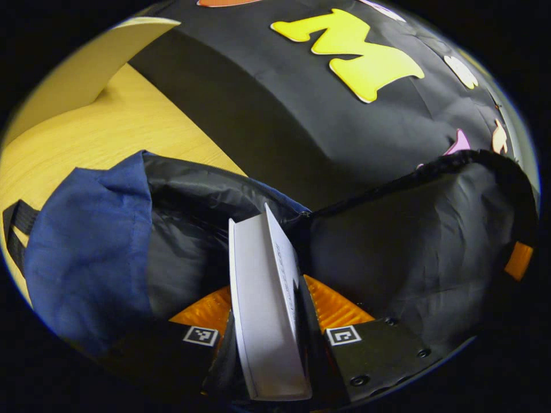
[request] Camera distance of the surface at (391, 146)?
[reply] Maybe 32.9 centimeters.
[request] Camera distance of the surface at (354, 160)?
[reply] Maybe 35.4 centimeters.
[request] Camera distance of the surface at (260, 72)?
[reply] Maybe 27.8 centimeters.
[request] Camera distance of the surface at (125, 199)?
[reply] Maybe 10.7 centimeters.
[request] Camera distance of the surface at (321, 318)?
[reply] Maybe 8.4 centimeters.
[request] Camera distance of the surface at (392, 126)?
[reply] Maybe 31.2 centimeters.
